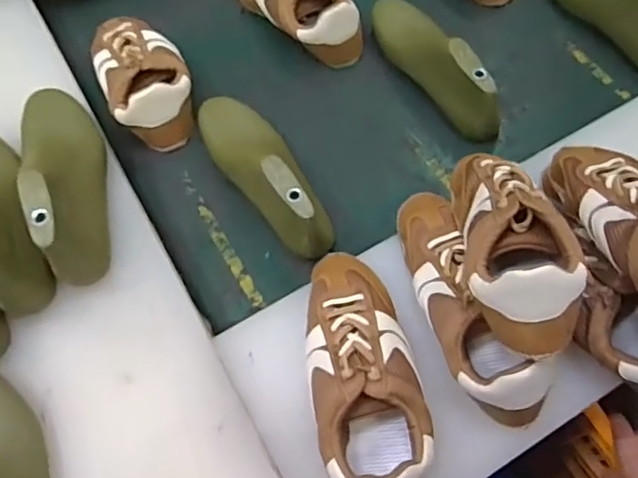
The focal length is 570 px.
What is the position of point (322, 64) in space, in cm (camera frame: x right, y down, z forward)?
(0.8, -22.8, 76.5)

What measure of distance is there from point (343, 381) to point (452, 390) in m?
0.116

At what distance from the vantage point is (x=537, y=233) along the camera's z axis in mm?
461

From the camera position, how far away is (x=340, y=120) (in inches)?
28.14

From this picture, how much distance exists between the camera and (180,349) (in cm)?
56.1

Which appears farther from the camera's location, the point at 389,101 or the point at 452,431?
the point at 389,101

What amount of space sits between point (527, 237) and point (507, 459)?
0.650 feet

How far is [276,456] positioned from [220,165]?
13.65 inches

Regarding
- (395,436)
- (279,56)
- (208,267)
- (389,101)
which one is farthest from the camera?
(279,56)

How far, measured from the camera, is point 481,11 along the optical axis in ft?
2.632

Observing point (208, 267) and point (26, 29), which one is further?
point (26, 29)

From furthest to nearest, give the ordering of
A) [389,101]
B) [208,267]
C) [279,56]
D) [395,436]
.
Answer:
[279,56]
[389,101]
[208,267]
[395,436]

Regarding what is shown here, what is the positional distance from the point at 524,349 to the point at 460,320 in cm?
6.7

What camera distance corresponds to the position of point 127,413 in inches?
21.20

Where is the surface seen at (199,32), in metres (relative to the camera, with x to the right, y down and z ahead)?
(-0.164, -0.288, 0.835)

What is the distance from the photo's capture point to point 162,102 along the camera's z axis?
70.8cm

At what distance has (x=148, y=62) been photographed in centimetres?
73.6

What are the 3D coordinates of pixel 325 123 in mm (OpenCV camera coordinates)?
(10, -142, 716)

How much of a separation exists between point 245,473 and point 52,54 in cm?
62.6

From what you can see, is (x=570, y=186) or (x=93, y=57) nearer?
(x=570, y=186)

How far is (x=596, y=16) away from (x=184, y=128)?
1.800 feet

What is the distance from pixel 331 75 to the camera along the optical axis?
0.749m

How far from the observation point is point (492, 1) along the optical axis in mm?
794
